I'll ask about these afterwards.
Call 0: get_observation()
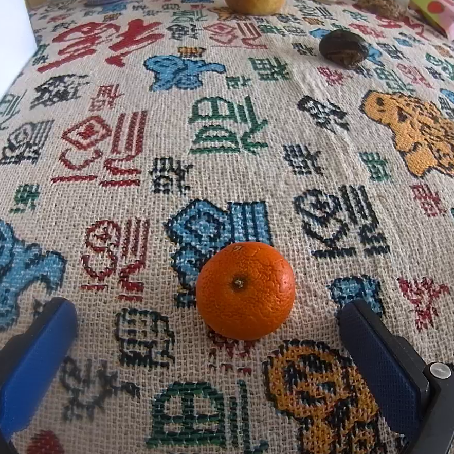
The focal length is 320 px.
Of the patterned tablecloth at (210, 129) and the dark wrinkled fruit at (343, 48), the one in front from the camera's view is the patterned tablecloth.
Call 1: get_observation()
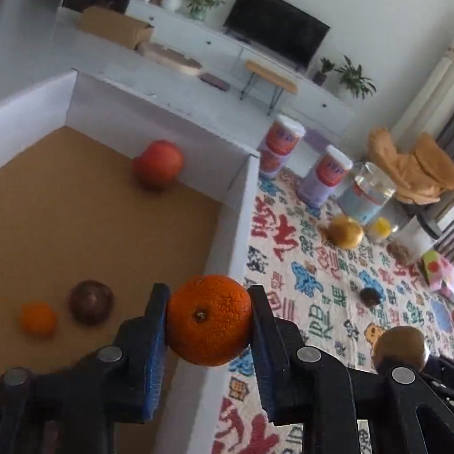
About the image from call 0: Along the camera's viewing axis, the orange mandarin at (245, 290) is 93mm out.
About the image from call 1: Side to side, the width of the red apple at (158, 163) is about 74mm.
